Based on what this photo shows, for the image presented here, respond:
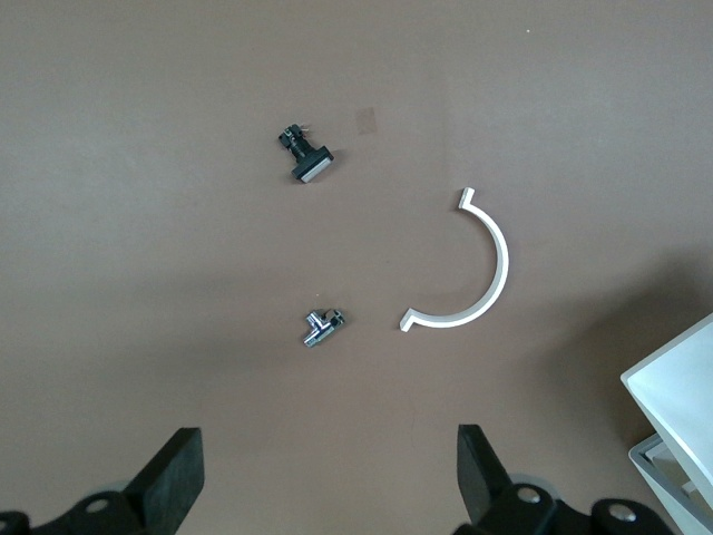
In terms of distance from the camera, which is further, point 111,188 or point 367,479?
point 367,479

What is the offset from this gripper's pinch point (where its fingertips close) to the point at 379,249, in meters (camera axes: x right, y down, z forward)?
(0.035, -0.092, 0.382)

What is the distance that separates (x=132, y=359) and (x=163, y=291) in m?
0.107

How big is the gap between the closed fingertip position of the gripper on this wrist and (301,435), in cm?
46.5

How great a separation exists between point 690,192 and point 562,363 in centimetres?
26.3

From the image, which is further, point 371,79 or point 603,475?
point 603,475

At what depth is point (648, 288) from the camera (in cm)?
54.9

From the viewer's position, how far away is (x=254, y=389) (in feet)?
1.912

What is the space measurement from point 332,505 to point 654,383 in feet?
1.447

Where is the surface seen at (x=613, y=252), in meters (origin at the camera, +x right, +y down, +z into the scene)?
(0.320, -0.025, 0.541)

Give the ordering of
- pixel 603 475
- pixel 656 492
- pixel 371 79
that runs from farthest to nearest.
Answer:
pixel 603 475, pixel 656 492, pixel 371 79

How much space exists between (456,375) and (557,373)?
13.5cm

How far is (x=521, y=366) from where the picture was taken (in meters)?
0.571

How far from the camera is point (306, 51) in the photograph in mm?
506

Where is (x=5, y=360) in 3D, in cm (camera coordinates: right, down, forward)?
(-48.2, 12.0, 58.1)

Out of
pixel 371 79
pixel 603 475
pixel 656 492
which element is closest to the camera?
pixel 371 79

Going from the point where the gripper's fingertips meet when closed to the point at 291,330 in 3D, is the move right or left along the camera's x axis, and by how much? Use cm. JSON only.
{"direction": "left", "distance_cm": 8.0}

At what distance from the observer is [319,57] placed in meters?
0.507

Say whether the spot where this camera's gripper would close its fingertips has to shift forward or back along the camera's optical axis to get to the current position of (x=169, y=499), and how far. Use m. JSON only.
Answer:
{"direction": "back", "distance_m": 0.040}

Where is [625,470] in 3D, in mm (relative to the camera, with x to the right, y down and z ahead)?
(369, 276, 595)

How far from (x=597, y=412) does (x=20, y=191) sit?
31.78 inches

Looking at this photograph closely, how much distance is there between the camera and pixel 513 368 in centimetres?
57.1

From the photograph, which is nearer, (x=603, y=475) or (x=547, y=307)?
(x=547, y=307)

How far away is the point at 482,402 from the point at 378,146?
363 millimetres

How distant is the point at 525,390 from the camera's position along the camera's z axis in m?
0.576

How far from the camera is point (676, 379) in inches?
17.91

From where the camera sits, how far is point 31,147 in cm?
53.1
